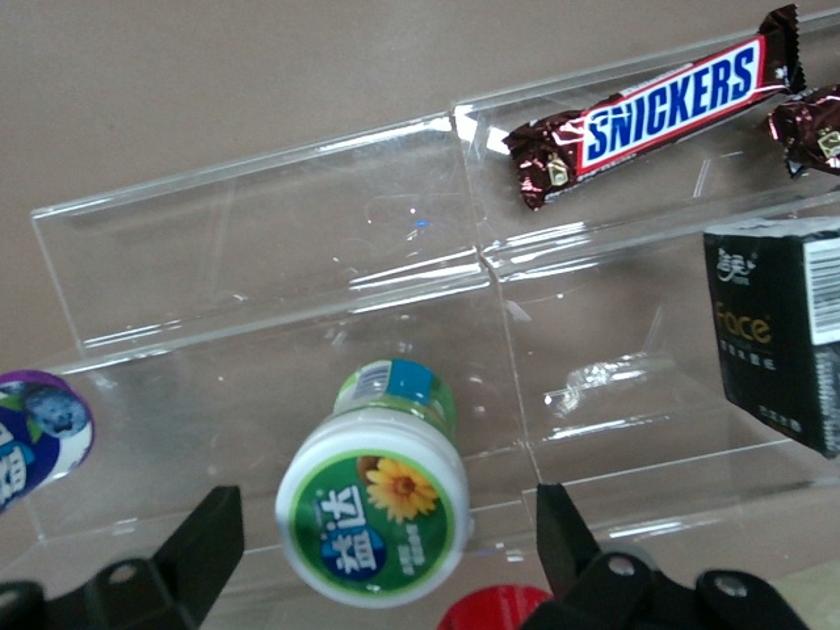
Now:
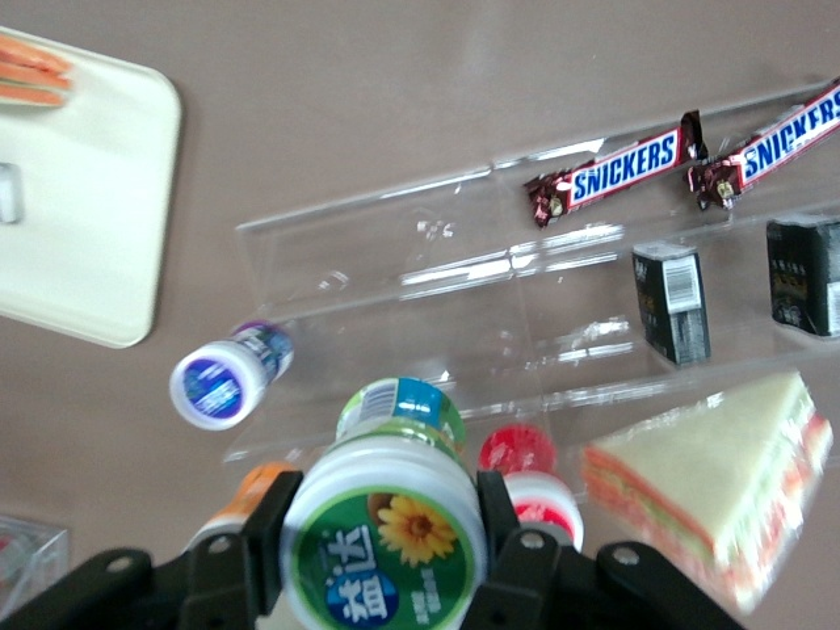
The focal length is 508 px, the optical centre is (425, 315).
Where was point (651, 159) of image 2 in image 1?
[716, 89]
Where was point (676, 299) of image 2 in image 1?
[830, 318]
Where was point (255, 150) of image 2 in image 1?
[70, 87]
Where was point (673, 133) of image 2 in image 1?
[753, 45]
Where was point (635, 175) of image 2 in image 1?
[690, 116]
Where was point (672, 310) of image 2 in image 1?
[822, 339]
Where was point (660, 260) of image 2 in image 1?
[798, 241]
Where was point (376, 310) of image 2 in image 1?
[271, 346]
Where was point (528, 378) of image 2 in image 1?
[511, 450]
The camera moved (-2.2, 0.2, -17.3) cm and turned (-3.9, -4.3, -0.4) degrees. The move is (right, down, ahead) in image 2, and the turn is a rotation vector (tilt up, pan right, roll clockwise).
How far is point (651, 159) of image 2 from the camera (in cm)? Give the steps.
Match in image 1: (716, 89)
Lens distortion: small
Corrected for the turn = (716, 89) rotated by (3.9, 4.3, 0.4) degrees = (782, 36)
Parallax in x = 782 − 651 = 131 px
Pixels from centre = 782 − 425 = 357 px
Depth = (focal length × move right − pixels from centre × move ahead) / parallax = (508 × (-2.2) − 357 × (-17.3)) / 131 = (-1117.6 − (-6176.1)) / 131 = 5058.5 / 131 = 38.6 cm
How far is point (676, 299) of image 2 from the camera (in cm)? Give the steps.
Match in image 1: (830, 318)
Lens distortion: small
Corrected for the turn = (830, 318) rotated by (3.9, 4.3, 0.4) degrees = (897, 286)
Parallax in x = 897 − 676 = 221 px
Pixels from centre = 897 − 425 = 472 px
Depth = (focal length × move right − pixels from centre × move ahead) / parallax = (508 × (-2.2) − 472 × (-17.3)) / 221 = (-1117.6 − (-8165.6)) / 221 = 7048 / 221 = 31.9 cm
